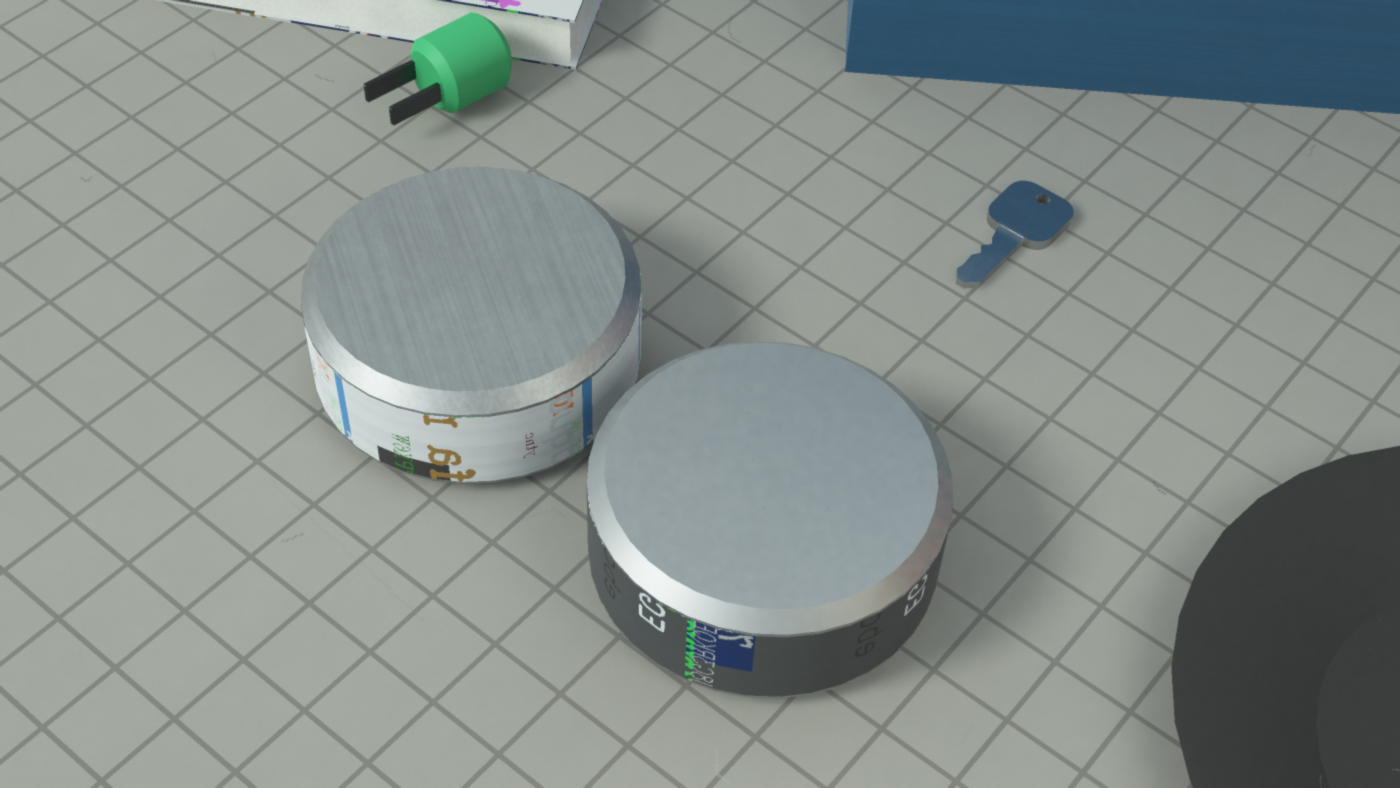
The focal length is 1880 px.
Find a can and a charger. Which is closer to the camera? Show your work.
Can: pixel (767, 518), depth: about 42.3 cm
Charger: pixel (448, 68), depth: about 54.0 cm
Comparison: 42.3 < 54.0
Closer: can
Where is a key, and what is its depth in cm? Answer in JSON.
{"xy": [1016, 228], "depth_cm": 53.0}
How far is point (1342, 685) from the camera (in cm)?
43.6
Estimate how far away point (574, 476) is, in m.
0.473
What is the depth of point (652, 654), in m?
0.432
